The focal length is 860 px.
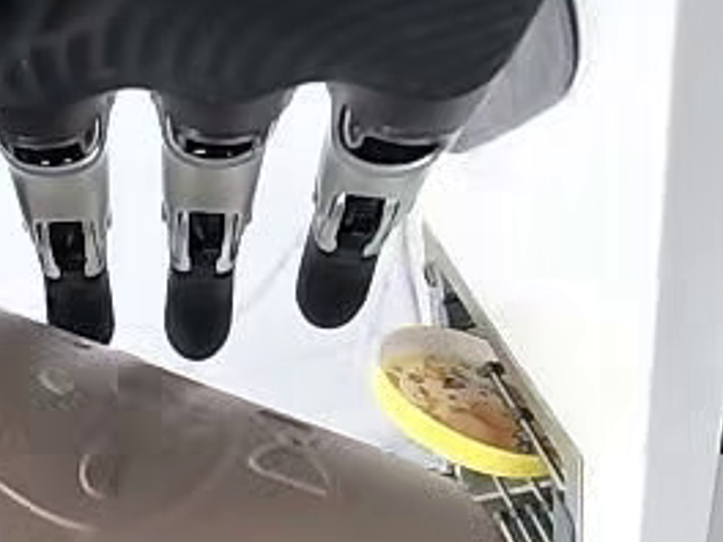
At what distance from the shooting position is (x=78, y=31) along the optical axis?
0.238 ft

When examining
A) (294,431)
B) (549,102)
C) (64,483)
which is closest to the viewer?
(64,483)

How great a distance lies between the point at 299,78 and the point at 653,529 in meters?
0.50

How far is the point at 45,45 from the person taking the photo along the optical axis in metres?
0.07

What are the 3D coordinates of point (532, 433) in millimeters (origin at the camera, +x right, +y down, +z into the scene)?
(130, 128, 712)

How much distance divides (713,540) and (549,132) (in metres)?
0.28

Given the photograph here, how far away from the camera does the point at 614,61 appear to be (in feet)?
1.51

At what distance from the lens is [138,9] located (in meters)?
0.07

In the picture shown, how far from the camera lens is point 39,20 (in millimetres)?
64

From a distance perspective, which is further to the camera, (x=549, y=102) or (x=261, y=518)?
(x=549, y=102)

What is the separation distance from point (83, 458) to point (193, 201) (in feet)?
0.18

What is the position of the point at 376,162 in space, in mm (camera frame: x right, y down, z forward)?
(2, -15, 135)

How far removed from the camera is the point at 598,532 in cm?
60.1

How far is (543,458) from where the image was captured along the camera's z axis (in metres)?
0.68

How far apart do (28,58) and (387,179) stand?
2.80 inches

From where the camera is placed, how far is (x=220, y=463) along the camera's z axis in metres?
0.12

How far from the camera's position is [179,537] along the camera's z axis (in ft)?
0.36

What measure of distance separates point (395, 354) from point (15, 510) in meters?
0.71

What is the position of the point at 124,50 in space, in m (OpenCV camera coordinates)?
(-0.021, -0.020, 0.080)

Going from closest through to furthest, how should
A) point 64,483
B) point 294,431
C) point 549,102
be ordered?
point 64,483 → point 294,431 → point 549,102

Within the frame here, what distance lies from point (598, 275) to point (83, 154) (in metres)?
0.43
